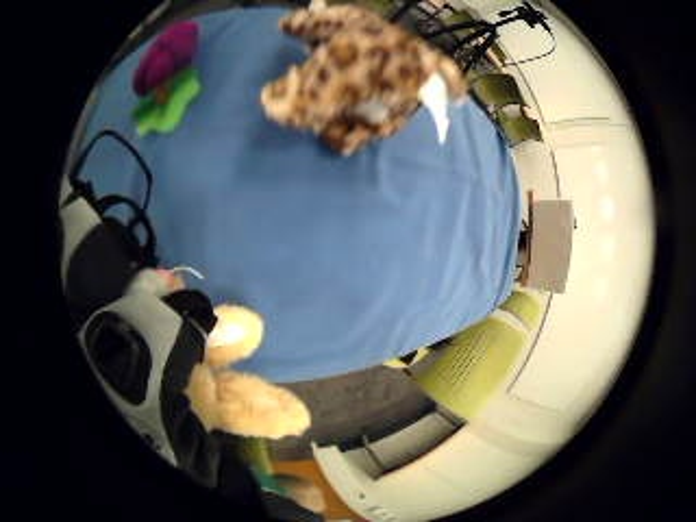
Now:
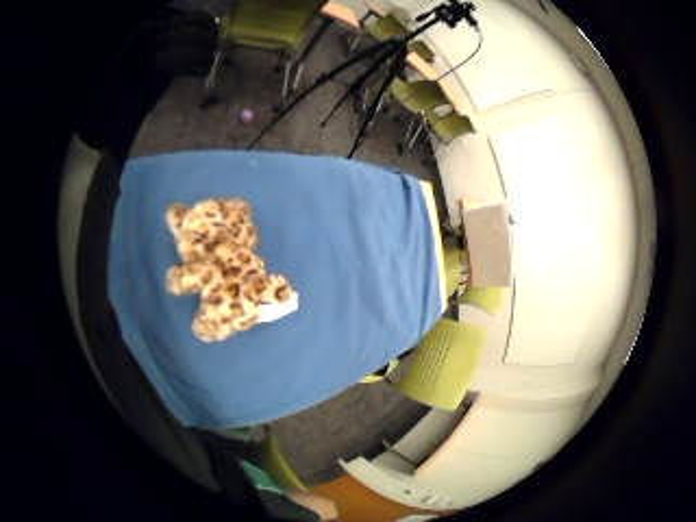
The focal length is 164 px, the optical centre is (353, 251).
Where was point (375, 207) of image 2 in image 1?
[481, 136]
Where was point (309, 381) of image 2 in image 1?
[390, 310]
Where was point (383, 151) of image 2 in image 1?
hidden
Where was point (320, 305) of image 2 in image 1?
[435, 195]
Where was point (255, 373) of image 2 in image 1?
[318, 260]
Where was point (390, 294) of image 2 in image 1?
[488, 233]
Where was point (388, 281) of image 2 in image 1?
[488, 216]
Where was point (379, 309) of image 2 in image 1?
[479, 244]
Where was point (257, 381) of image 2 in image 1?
[314, 280]
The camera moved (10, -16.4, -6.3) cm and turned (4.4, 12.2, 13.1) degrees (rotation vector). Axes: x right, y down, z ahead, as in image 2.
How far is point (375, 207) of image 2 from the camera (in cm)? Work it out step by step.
Match in image 1: (481, 136)
Lens distortion: too large to triangulate
Depth by eye ≈ 35.8 cm
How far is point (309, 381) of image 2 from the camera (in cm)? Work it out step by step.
Match in image 1: (390, 310)
Lens distortion: too large to triangulate
Depth by eye ≈ 24.3 cm
